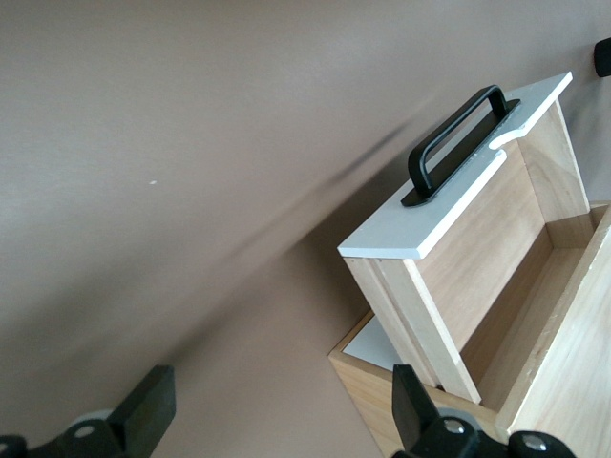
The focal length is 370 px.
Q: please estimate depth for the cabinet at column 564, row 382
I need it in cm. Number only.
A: 33.3
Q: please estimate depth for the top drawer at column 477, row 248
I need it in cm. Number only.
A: 40.8
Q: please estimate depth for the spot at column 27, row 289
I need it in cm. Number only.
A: 26.4
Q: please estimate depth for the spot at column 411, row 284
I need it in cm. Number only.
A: 26.7
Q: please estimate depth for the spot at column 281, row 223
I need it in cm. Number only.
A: 39.2
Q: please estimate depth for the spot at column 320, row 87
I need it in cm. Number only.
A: 41.8
